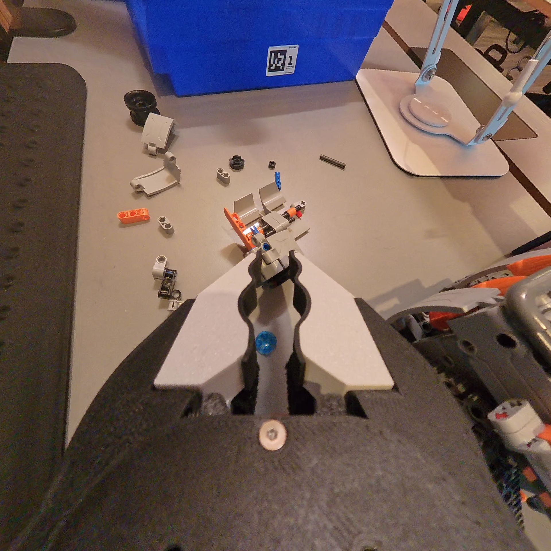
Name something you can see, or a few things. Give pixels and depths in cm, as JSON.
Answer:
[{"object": "translucent blue round stud", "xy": [265, 343], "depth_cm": 17.2}, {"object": "bin", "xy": [238, 44], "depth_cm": 25.4}]

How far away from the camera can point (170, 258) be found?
195 mm

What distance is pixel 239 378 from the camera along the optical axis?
0.071m

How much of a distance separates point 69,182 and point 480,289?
0.986 feet

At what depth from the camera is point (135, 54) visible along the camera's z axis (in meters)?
0.307

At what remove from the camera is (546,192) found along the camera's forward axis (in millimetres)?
301

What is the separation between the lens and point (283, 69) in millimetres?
298

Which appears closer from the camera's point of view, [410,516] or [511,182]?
[410,516]

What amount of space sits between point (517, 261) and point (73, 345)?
0.907ft

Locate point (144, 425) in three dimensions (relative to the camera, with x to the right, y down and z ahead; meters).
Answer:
(-0.031, 0.035, 0.054)

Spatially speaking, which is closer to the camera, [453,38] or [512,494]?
[512,494]

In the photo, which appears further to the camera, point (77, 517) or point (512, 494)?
point (512, 494)

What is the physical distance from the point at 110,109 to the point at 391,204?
330 millimetres

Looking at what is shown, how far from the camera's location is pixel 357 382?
64 millimetres

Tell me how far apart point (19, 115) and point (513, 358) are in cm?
38.7

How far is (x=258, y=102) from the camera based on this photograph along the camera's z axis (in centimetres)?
29.9

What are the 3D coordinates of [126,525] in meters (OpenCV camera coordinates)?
(-0.025, 0.041, 0.038)

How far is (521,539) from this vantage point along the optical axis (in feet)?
0.132
